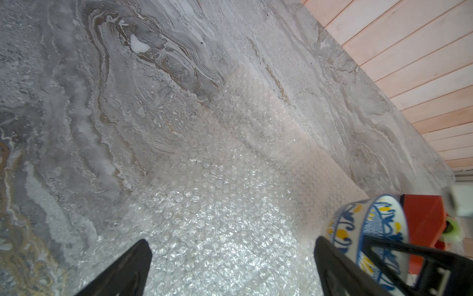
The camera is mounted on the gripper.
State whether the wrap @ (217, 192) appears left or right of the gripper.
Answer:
left
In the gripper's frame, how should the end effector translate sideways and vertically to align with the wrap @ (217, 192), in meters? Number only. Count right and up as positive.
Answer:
[-0.018, -0.045]
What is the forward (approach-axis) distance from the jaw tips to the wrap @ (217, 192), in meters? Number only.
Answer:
0.098
